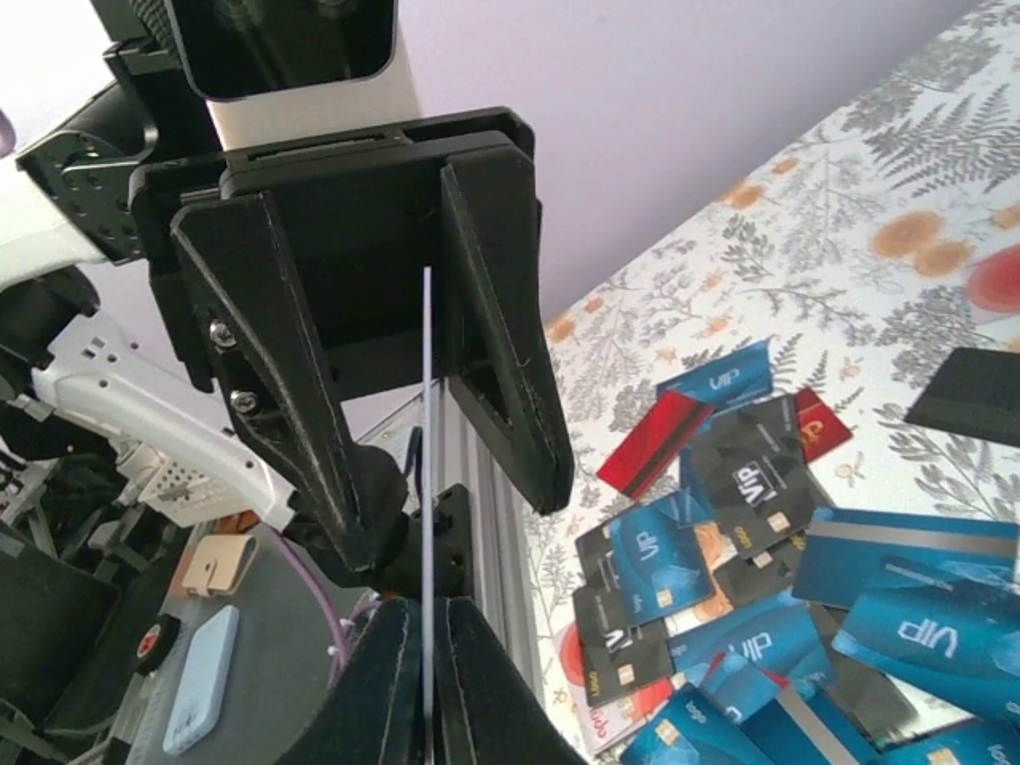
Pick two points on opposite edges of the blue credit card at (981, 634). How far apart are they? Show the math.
Physical size ≈ 5.3 cm
Edges: (950, 702), (1003, 589)
Apparent size = √((1003 − 950)² + (702 − 589)²) = 125 px
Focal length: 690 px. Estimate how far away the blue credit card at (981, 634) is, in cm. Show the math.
Distance from the camera = focal length × physical size ÷ apparent size = 690 × 5.3 ÷ 125 = 29.3 cm
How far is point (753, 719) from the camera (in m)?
0.315
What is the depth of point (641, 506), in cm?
45.8
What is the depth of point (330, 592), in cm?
65.0
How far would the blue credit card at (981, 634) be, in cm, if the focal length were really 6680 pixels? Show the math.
Distance from the camera = focal length × physical size ÷ apparent size = 6680 × 5.3 ÷ 125 = 283.2 cm
